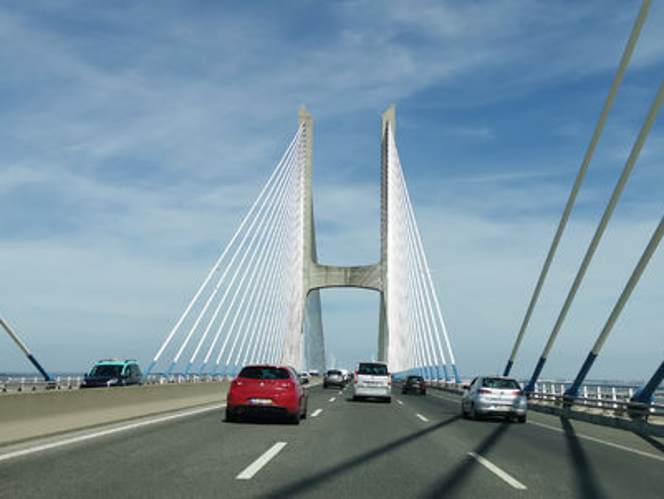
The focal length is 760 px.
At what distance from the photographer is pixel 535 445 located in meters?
13.0

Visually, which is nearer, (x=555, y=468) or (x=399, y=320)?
(x=555, y=468)

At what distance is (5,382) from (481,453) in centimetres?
2966

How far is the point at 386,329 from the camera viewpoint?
54.5 m

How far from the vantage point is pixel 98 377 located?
2991 cm

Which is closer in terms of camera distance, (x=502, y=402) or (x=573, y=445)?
(x=573, y=445)

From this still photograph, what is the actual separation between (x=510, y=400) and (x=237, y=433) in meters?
9.17

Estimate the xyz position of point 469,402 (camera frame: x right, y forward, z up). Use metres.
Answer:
(3.79, 21.05, -4.20)

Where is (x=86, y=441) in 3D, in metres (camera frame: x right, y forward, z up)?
(-3.59, 11.06, -2.81)

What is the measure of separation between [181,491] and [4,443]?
4428mm

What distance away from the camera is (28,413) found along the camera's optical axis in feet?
36.5

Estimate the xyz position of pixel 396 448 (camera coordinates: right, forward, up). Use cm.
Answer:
(98, 1155, -301)

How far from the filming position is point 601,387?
24.0 meters

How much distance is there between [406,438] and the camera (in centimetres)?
1337

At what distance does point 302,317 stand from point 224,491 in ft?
158

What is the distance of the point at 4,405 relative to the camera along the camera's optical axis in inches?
408

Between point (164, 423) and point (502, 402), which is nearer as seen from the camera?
point (164, 423)

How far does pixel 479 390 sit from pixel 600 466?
1019cm

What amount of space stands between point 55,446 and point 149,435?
2280 millimetres

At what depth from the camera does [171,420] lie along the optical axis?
52.7 feet

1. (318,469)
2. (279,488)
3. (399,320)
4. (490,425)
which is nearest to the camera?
(279,488)

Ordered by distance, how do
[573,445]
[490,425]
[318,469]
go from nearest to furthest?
[318,469] → [573,445] → [490,425]

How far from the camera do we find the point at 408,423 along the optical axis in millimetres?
17399
